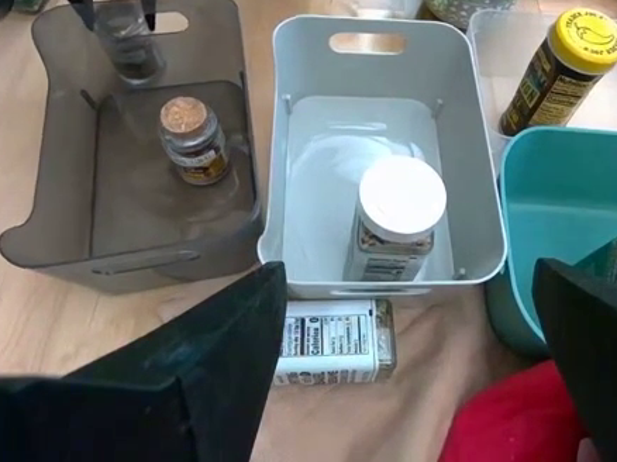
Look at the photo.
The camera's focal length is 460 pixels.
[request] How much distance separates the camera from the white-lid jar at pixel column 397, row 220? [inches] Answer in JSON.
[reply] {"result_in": 8.9}
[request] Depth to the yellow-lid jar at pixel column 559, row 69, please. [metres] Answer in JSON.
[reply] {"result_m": 0.310}
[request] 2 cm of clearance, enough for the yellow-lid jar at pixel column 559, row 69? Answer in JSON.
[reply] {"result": false}
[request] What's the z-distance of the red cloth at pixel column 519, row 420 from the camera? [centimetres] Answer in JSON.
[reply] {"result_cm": 26.1}
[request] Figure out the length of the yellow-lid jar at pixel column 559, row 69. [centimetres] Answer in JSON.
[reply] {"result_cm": 11.2}
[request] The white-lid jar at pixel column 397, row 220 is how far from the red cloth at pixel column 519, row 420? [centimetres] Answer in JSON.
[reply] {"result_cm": 14.0}
